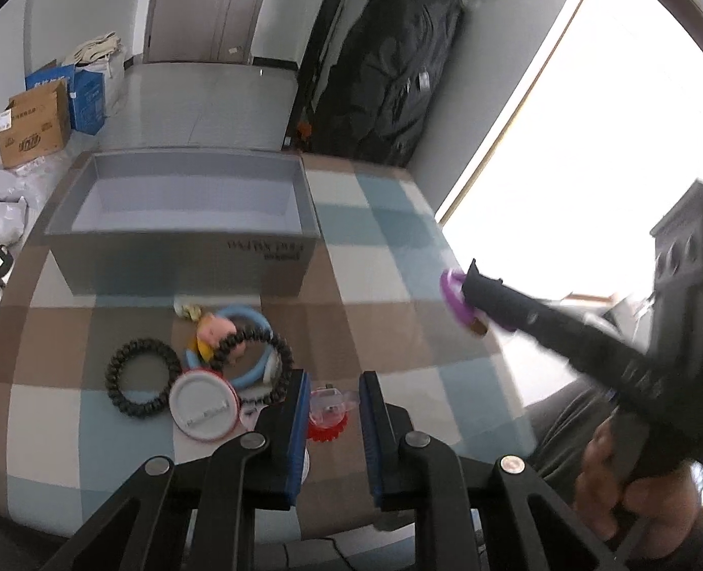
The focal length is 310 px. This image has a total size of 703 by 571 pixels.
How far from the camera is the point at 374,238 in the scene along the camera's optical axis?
0.307 meters

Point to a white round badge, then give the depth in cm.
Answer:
(204, 405), 15.0 cm

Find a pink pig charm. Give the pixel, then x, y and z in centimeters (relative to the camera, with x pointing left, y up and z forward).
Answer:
(216,332), at (7.7, -2.6, 16.6)

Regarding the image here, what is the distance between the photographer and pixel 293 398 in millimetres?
94

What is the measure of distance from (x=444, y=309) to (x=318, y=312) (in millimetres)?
119

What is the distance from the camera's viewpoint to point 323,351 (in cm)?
21.1

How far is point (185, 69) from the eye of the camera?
1582mm

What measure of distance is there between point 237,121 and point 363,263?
131.4cm

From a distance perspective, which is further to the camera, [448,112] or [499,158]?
[448,112]

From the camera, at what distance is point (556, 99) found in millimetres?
334

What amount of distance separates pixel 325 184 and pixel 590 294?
4.316 ft

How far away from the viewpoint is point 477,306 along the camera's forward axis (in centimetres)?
14.0

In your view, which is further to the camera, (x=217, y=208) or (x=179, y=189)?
(x=217, y=208)

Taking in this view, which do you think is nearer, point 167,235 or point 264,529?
point 264,529

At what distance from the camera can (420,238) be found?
333 mm

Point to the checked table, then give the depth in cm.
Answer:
(384, 274), 27.9 cm

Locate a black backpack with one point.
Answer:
(389, 76)

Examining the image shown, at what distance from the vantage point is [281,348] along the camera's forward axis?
0.583 ft

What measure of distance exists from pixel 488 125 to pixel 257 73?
6.837 feet

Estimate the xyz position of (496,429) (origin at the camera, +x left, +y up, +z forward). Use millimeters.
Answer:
(-119, -113, 213)

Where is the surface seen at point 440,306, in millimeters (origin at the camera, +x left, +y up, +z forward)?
(-81, -18, 277)

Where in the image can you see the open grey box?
[181,258]

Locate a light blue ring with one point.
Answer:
[252, 324]
